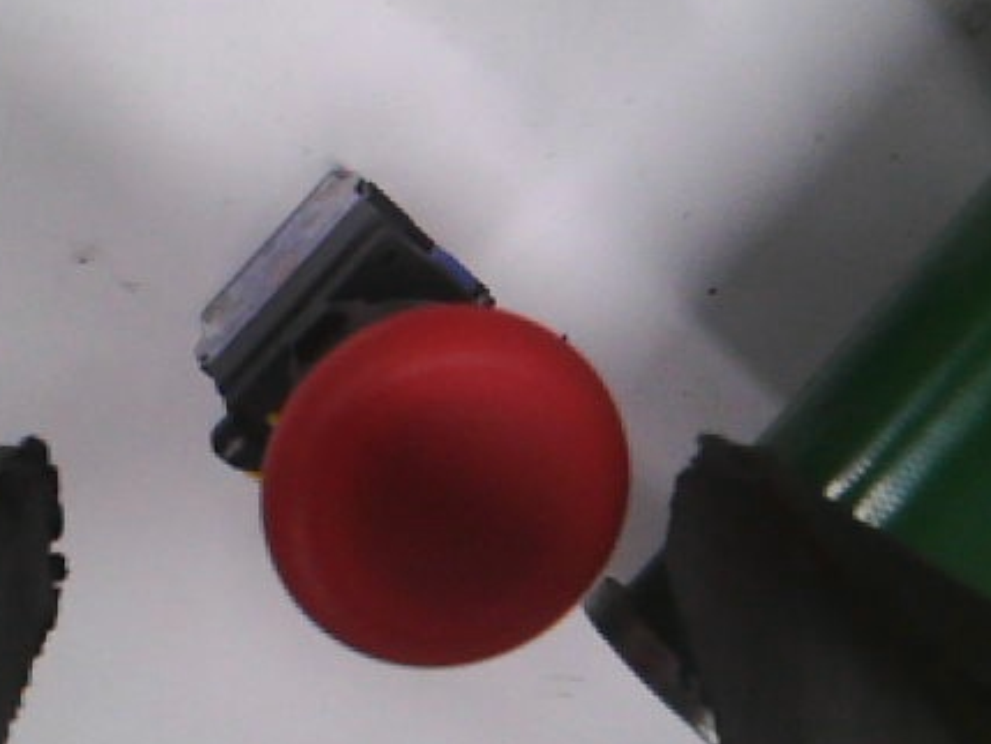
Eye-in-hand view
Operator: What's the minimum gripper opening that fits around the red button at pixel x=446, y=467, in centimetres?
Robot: 3.8 cm
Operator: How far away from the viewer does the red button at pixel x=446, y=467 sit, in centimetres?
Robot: 11.3 cm
